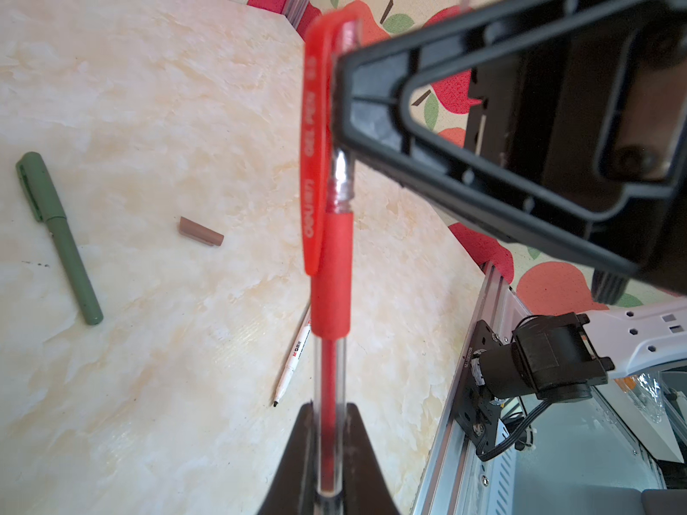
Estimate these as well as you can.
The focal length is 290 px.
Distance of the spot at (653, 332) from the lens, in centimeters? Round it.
Around 32 cm.

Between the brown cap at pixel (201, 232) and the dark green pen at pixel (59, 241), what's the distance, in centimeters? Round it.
approx 10 cm

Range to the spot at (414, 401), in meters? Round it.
About 0.35 m.

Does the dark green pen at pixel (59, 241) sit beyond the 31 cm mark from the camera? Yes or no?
no

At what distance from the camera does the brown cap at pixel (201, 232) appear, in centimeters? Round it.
It's 27 cm away.

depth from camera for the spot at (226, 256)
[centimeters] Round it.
It's roughly 28 cm from the lens.

